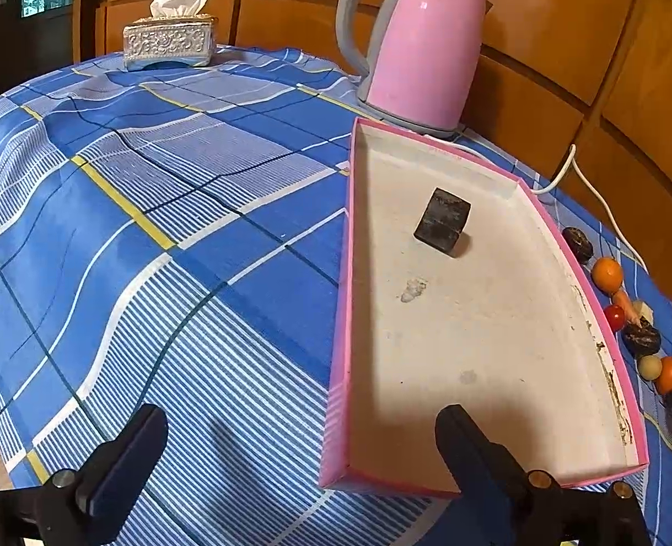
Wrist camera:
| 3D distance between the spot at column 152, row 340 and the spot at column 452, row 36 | 0.430m. |
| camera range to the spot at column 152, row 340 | 0.140m. |
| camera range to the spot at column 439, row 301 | 0.185m. |
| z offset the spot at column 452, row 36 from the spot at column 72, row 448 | 0.194m. |
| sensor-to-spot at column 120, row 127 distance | 0.254m. |
